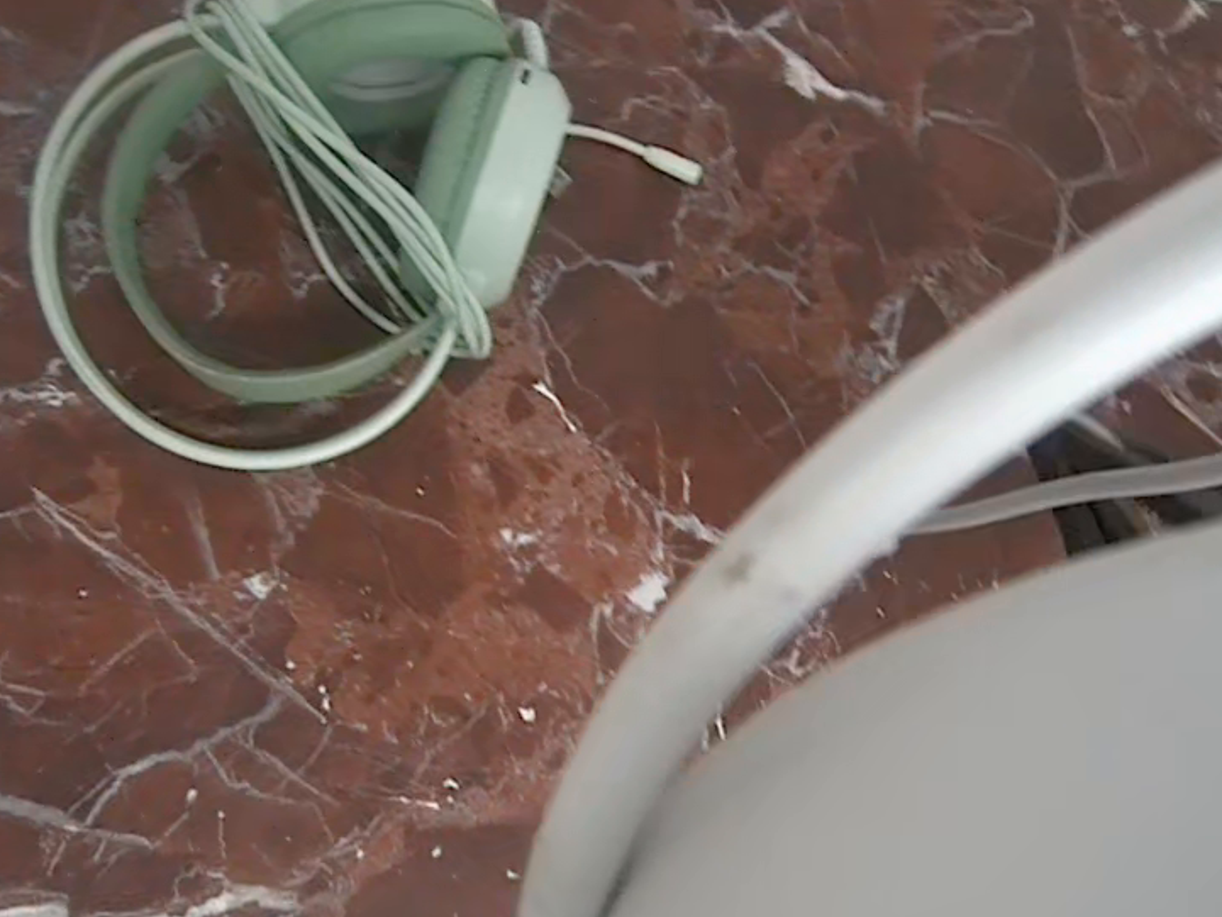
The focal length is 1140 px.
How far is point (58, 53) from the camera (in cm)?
49.4
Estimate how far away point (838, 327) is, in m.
0.602
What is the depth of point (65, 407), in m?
0.457
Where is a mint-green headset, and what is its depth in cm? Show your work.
Location: (358, 50)
Opposite edges: (82, 381), (520, 20)
Size in the image = sqrt((520 - 82)^2 + (381 - 20)^2) = 568 px
Physical size ≈ 22.8 cm
Depth = focal length * physical size / size in the image = 1140 * 22.8 / 568 = 45.8 cm
